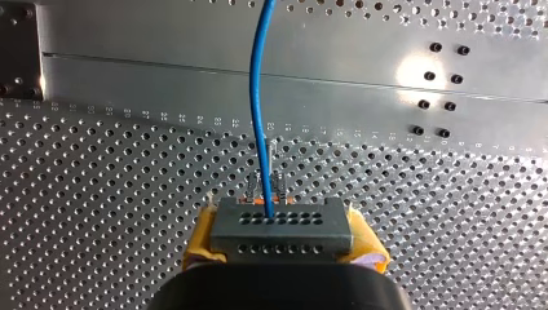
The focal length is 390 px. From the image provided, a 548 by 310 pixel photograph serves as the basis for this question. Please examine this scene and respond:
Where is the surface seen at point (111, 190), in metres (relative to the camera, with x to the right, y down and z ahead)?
(-0.193, 0.029, 0.461)

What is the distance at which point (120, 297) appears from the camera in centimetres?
50.6

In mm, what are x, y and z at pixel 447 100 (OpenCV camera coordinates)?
(191, -73, 433)

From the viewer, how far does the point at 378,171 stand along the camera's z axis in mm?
458

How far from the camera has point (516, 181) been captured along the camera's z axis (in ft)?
1.521

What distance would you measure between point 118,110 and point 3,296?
30.1 cm

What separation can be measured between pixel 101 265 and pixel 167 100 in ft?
0.754

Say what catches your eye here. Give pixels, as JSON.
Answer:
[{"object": "connector", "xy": [281, 226]}]

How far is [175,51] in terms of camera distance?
1.358ft

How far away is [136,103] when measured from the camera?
1.412 ft

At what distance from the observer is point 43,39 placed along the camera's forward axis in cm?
40.9

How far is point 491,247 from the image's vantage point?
490 millimetres

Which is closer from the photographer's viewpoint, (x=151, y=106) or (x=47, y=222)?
(x=151, y=106)

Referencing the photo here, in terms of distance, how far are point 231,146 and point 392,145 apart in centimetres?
18.5

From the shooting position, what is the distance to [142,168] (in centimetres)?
45.3

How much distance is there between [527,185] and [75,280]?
569 millimetres

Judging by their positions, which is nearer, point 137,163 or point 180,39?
point 180,39
